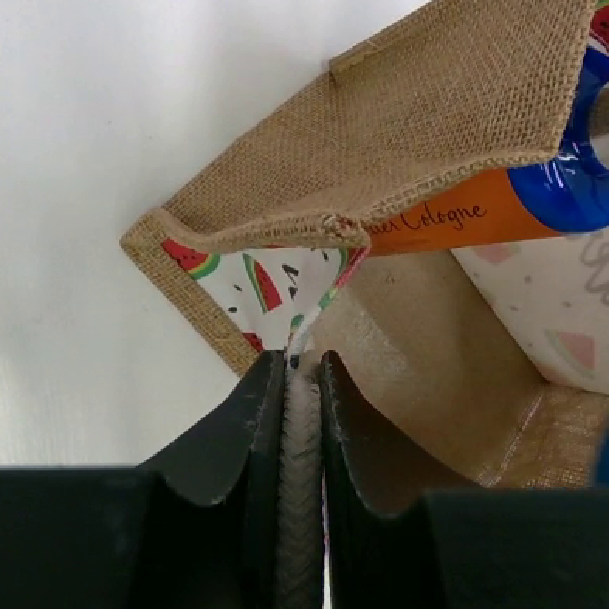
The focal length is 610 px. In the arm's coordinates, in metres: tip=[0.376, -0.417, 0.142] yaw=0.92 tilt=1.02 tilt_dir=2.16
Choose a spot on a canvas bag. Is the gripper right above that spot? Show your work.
Canvas bag: at (450, 95)
Going straight down, the gripper lands at: (169, 353)
Offset right in the picture: about 0.051 m
Offset up in the picture: about 0.079 m
Picture right, in the arm's axes = (cos(yaw), sin(yaw)) = (cos(0.92), sin(0.92)) = (0.606, 0.796)
Picture up, in the arm's axes = (-sin(yaw), cos(yaw)) = (-0.796, 0.606)
Move = offset right * picture right + offset up * picture up = 0.051 * (0.606, 0.796) + 0.079 * (-0.796, 0.606) = (-0.032, 0.088) m
Target = tip + move = (0.376, -0.417) + (-0.032, 0.088) = (0.344, -0.329) m
Distance to move = sqrt((-0.032)^2 + 0.088^2) = 0.094 m
Lined up (within 0.02 m)? 0.094 >= 0.02, so no
